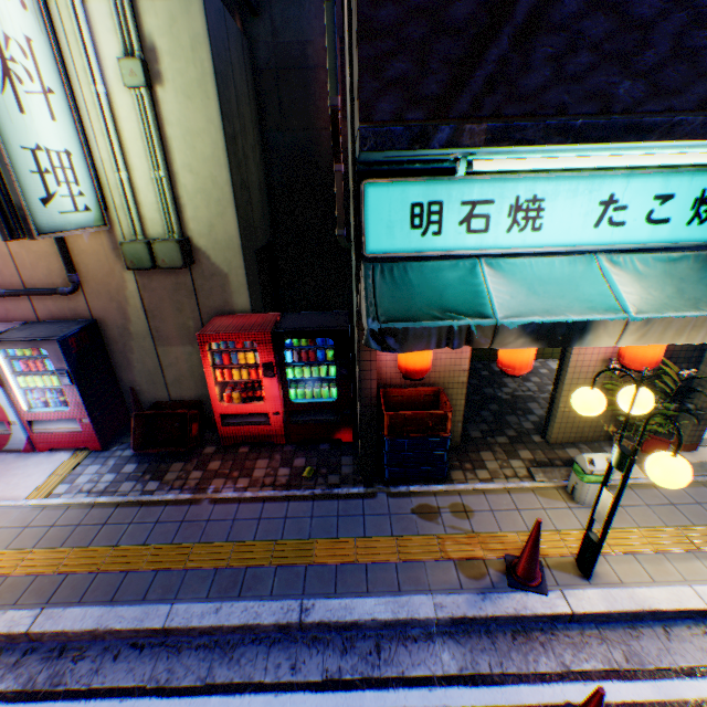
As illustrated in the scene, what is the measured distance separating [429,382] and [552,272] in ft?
7.49

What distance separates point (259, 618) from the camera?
3611 millimetres

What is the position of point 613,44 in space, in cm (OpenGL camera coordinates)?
(170, 202, -231)

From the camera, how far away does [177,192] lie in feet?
17.3

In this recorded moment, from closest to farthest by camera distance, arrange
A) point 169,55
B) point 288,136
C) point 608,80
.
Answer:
point 608,80 < point 169,55 < point 288,136

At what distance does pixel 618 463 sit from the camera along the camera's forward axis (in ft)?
10.8

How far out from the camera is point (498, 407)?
6.96 metres

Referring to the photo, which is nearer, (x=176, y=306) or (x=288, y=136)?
(x=176, y=306)

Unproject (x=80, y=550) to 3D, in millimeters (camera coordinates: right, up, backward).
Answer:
(-3375, -2434, -4363)

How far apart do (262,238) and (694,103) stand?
6.15 meters

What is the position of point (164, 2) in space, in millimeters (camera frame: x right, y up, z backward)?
(-2353, 4356, -4391)

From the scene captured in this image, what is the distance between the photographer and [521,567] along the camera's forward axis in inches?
150

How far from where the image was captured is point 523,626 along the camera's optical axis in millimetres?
3633

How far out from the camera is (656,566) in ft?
13.0

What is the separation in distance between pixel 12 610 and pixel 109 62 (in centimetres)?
661

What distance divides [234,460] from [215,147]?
4753mm

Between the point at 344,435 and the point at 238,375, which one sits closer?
the point at 238,375

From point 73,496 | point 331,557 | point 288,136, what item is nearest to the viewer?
point 331,557

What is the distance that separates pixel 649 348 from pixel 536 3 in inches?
157

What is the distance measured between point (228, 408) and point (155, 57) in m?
4.92

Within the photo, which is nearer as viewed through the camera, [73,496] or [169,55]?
[169,55]

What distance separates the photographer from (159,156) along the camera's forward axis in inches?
196

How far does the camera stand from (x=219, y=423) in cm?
589
